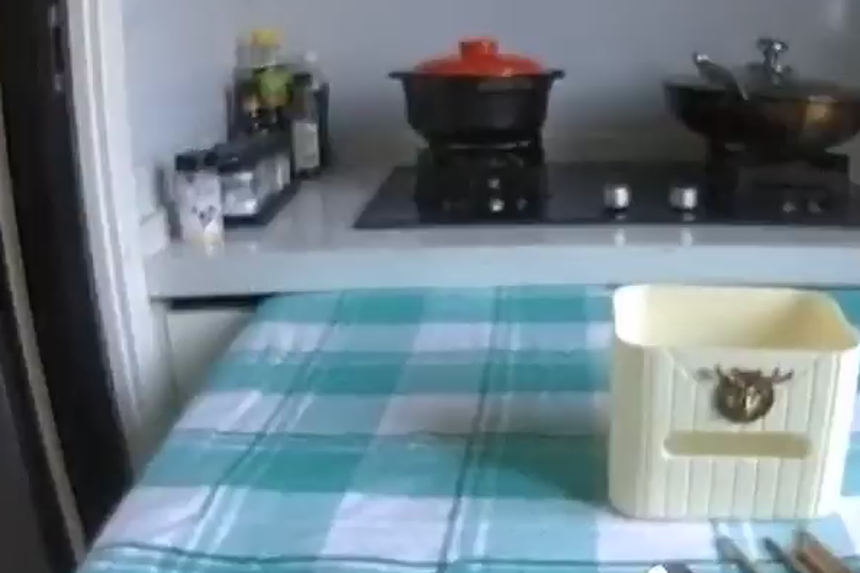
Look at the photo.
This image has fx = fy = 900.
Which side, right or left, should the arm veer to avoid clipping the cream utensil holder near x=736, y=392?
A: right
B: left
B: left
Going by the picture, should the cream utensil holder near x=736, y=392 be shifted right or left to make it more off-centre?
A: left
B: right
B: right
